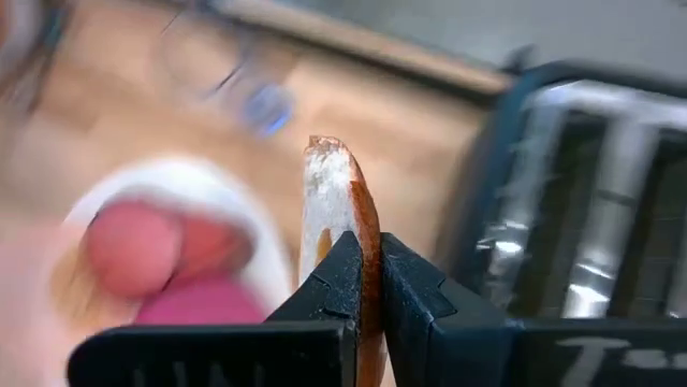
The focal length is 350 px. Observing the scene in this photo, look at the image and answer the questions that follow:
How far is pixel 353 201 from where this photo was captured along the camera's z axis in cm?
10.9

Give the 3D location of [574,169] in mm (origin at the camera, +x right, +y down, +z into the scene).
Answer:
(234, -24, 345)

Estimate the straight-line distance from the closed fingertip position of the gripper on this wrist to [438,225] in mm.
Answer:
293

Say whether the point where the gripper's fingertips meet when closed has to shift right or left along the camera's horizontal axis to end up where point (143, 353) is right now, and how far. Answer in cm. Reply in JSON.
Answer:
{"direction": "left", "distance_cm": 3.0}

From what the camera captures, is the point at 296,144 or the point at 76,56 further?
the point at 76,56

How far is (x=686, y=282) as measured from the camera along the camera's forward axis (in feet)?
1.031

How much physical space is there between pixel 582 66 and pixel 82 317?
0.641 m

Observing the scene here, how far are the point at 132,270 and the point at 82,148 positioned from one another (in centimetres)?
30.4

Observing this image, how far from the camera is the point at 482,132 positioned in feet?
1.267

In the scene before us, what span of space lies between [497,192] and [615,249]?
0.122m

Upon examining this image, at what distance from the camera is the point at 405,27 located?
43.0cm

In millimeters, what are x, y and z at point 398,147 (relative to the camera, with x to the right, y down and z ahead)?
(70, -53, 405)

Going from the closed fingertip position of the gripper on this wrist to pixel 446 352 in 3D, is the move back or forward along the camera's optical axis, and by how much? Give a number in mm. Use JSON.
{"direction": "back", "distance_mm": 53}

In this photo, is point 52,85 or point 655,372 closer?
point 655,372

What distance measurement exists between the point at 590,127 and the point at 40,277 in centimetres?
66.6

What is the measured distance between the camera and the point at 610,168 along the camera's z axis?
1.116ft

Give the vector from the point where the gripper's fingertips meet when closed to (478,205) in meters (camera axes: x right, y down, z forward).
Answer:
(0.124, -0.007, 0.228)

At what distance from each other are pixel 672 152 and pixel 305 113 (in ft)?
1.232

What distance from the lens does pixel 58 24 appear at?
1.723 ft

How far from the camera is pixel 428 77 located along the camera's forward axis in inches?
15.65

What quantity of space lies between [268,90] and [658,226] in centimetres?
43.6

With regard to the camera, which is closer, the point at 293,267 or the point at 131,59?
the point at 293,267

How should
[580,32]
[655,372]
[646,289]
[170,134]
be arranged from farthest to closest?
[170,134] > [580,32] > [646,289] > [655,372]

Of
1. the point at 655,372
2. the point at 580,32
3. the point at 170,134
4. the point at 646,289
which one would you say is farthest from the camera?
the point at 170,134

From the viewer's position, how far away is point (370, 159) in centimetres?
41.0

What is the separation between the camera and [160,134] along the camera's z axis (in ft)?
1.553

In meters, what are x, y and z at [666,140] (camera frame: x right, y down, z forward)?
(0.313, -0.051, 0.333)
